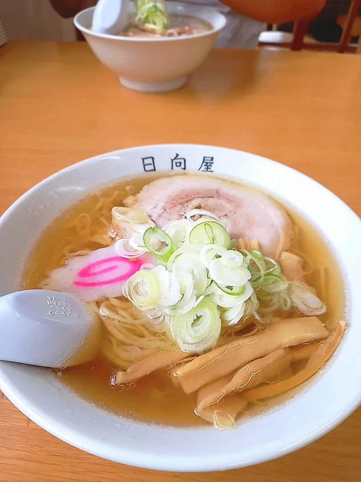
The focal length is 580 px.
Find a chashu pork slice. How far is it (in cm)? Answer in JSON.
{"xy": [220, 203], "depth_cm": 33.3}
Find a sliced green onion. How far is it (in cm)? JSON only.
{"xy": [197, 327], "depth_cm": 25.8}
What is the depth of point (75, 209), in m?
0.330
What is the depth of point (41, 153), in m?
0.388
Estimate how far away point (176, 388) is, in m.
0.259
